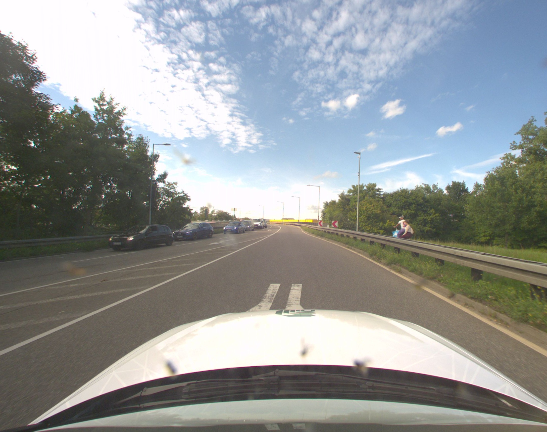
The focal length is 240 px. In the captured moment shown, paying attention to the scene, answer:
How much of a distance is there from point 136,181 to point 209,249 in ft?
35.1

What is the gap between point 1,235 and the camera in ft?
48.5

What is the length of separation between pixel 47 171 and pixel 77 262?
1046 cm

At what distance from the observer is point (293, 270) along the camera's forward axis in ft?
23.8

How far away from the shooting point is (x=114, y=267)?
28.1ft

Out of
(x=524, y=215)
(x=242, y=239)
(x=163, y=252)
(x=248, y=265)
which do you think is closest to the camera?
(x=248, y=265)

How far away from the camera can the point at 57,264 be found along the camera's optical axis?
9726mm

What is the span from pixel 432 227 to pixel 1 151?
45.8 meters

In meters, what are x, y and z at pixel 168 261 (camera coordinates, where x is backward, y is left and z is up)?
(-9.66, 4.00, -1.71)

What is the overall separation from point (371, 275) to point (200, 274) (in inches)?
186

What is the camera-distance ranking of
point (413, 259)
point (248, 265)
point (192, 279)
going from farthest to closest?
point (248, 265) → point (413, 259) → point (192, 279)

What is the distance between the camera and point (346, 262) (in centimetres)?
838

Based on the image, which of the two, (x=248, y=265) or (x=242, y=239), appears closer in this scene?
(x=248, y=265)

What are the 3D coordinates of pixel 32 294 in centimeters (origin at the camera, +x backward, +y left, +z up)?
(-560, 512, -166)

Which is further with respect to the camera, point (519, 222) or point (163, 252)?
point (519, 222)

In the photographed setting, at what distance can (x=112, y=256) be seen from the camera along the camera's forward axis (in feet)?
37.1

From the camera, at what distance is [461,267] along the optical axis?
5.94 m

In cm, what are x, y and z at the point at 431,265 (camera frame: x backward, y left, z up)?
(-551, -382, -117)

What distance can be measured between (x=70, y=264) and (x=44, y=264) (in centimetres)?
90

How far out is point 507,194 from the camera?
111ft

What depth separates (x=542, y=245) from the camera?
117ft

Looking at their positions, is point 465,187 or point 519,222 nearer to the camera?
point 519,222

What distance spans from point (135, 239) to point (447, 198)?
165 ft
